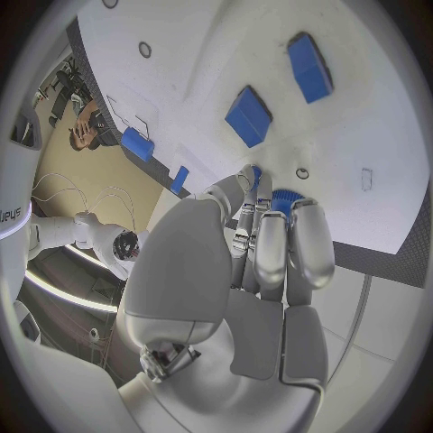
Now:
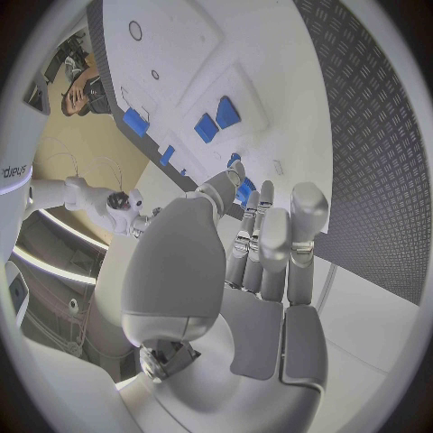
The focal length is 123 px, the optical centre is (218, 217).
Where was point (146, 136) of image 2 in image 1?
[153, 160]
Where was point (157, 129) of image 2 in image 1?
[164, 147]
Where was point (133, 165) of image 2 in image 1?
[147, 193]
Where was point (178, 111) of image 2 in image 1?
[188, 107]
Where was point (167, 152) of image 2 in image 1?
[179, 174]
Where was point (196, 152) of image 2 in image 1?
[220, 169]
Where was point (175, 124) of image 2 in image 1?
[186, 132]
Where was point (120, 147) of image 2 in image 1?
[133, 176]
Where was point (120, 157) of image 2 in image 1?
[134, 186]
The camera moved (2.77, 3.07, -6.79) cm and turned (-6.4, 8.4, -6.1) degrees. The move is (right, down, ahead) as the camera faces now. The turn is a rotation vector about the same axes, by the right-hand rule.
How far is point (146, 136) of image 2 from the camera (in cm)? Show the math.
Match in image 1: (153, 160)
Lens distortion: too large to triangulate
Depth ≈ 34.3 cm
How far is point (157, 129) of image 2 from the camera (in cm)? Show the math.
Match in image 1: (164, 147)
Lens distortion: too large to triangulate
Depth ≈ 22.8 cm
